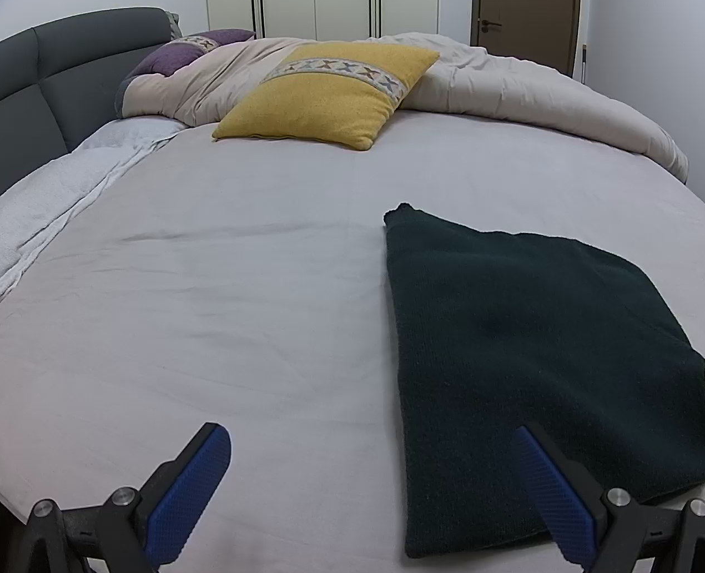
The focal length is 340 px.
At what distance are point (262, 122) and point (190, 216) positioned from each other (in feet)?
1.161

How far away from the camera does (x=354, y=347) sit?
0.248 metres

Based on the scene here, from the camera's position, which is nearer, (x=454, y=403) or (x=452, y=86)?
(x=454, y=403)

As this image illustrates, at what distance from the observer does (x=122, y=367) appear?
0.789ft

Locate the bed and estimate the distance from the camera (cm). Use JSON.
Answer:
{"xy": [231, 296], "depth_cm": 29.9}

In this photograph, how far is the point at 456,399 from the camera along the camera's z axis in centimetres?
19.4

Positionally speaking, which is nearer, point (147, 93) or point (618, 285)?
point (618, 285)

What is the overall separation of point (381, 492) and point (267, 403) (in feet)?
0.315

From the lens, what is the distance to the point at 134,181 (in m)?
0.608

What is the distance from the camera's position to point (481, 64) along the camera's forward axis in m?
0.910

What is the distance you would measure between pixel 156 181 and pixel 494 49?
2.798 meters

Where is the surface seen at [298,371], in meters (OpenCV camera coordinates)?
(-0.038, 0.059, 0.233)

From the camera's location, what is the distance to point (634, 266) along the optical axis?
0.837 ft

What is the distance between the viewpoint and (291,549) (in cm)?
14.0

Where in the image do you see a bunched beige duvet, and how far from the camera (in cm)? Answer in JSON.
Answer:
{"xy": [536, 90], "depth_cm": 70.4}

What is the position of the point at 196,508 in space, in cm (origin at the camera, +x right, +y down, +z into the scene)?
(-4.6, 6.2, 7.5)

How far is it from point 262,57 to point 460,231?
3.527 ft

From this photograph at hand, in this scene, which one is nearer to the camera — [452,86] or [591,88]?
[452,86]

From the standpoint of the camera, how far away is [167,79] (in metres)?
0.831

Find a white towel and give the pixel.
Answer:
(31, 229)

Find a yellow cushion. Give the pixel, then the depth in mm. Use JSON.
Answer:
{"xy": [325, 93], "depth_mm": 622}

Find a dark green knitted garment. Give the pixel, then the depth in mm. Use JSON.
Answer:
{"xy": [536, 362], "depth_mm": 197}
